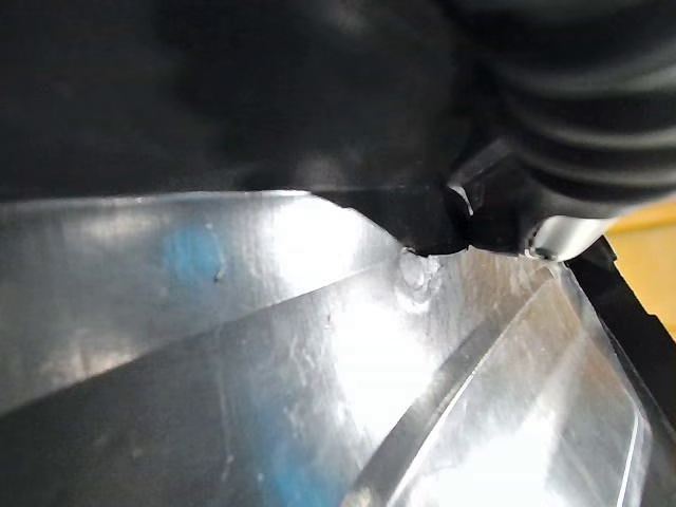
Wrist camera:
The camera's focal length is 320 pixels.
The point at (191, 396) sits 68 millimeters from the camera.
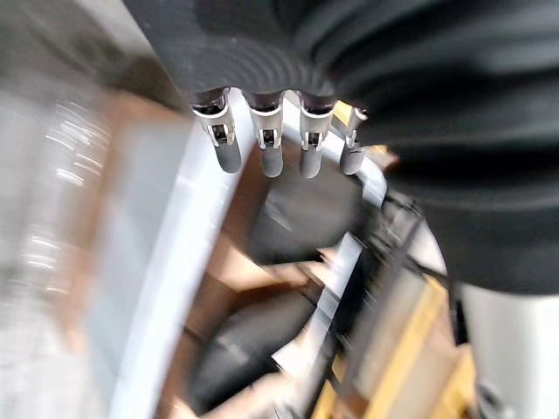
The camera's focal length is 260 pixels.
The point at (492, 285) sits 86 millimeters from the camera.
